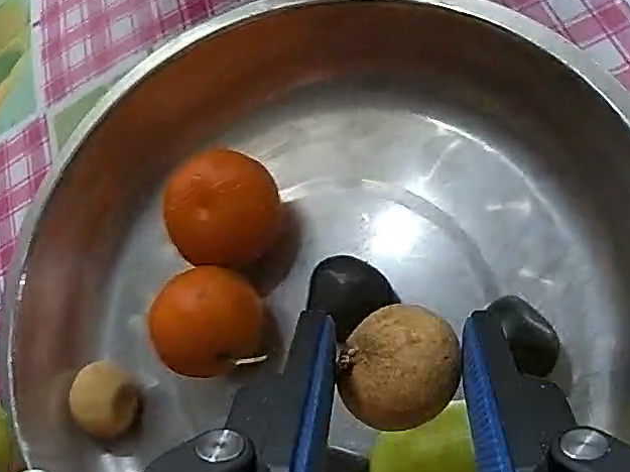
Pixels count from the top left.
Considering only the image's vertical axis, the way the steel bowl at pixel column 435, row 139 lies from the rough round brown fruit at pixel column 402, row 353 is up.
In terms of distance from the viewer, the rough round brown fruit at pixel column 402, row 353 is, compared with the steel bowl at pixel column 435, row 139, closer.
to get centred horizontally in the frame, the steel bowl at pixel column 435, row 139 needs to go left.
